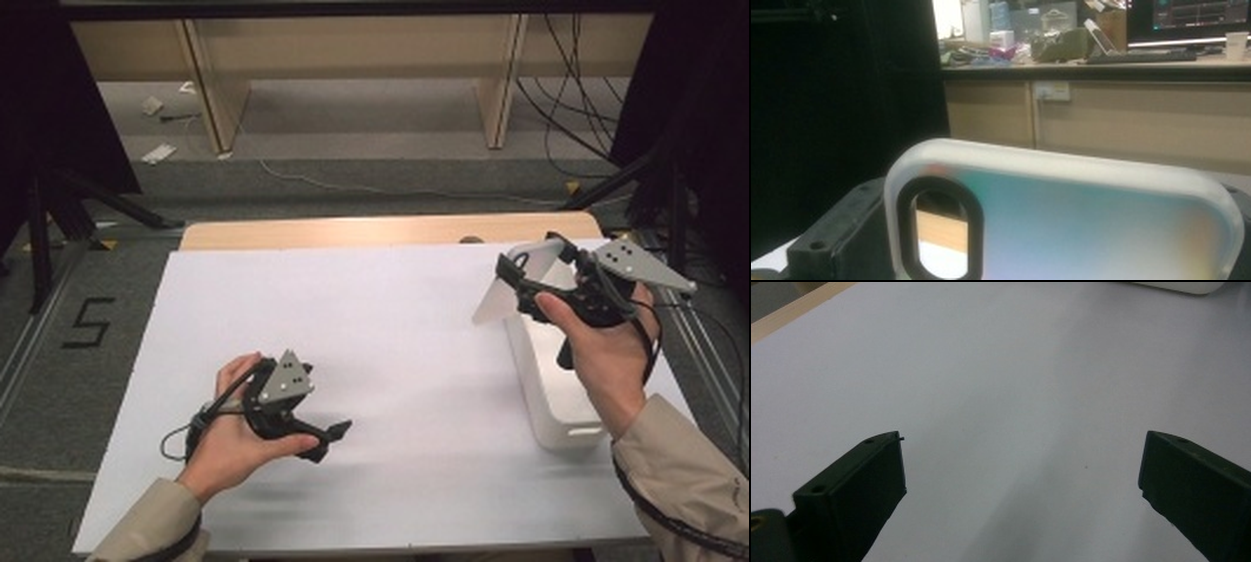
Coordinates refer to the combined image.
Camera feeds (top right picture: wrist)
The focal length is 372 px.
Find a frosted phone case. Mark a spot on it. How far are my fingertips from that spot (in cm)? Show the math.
Where the fingertips would meet: pixel (1036, 192), depth ≈ 11.2 cm
Frosted phone case: pixel (1064, 265), depth ≈ 7.7 cm
Ahead = object depth − fingertip depth = 7.7 − 11.2 = -3.5 cm
Right of the fingertips ≈ 0.3 cm
Down from the fingertips ≈ 1.3 cm
Straight-line distance = √(ahead² + right² + down²) = √((-3.5)² + 0.3² + 1.3²) = 3.7 cm
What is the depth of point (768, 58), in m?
1.136
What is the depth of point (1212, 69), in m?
1.038
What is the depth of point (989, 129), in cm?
193.3
